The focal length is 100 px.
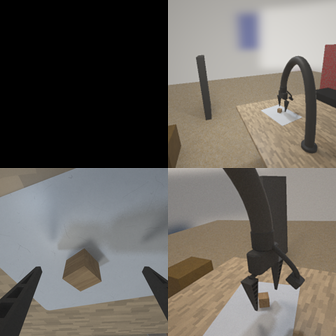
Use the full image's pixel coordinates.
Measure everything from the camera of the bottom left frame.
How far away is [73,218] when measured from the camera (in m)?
0.11

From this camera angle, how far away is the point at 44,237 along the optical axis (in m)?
0.13

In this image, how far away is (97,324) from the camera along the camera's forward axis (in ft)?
0.97

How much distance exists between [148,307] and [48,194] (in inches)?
11.60

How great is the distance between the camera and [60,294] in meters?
0.20

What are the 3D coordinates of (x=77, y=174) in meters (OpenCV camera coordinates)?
(-0.006, -0.068, 0.089)

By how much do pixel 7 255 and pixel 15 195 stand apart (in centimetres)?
8.5

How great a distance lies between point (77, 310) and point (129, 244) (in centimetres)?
20.3

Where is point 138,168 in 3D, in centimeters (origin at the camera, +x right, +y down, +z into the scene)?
(4.7, -7.1, 8.7)

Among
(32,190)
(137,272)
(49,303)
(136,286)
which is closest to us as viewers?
(32,190)

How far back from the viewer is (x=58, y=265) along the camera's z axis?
0.15 meters

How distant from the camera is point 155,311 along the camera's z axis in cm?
24.9

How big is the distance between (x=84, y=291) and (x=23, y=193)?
17.5 centimetres

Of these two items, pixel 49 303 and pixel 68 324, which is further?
pixel 68 324

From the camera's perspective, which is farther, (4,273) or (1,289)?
(1,289)

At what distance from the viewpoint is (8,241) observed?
5.08 inches

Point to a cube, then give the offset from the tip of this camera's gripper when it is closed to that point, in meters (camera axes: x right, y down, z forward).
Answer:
[81,271], offset (-0.011, 0.003, 0.004)

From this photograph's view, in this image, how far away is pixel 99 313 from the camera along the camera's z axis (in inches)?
9.97
